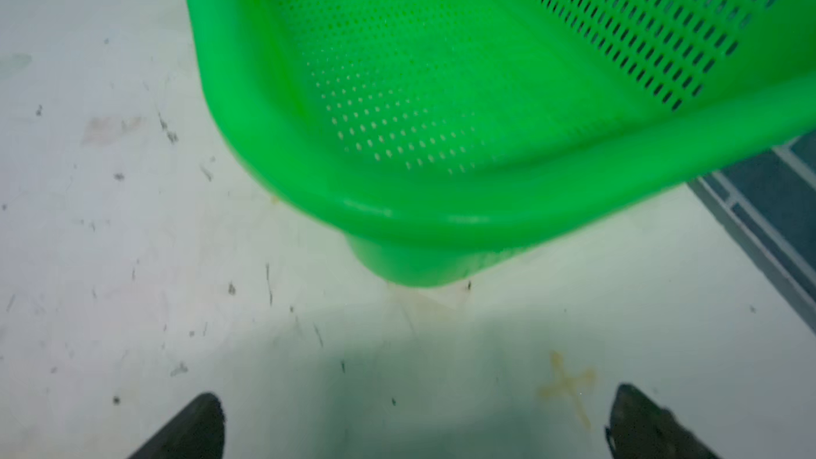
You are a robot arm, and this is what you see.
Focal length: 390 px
For alignment with the green basket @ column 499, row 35, is a rightward move of the end effector required? Write 1 for yes and 0 for no.
Answer: 1
Along the direction of approach, how far does the green basket lie ahead of the tips (cm)?
Answer: Still 25.8 centimetres.
